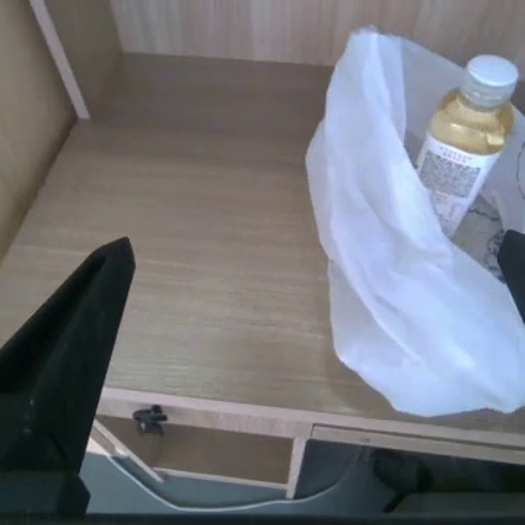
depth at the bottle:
37.5 cm
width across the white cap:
3.5 cm
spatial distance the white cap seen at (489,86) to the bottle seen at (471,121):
3.0 cm
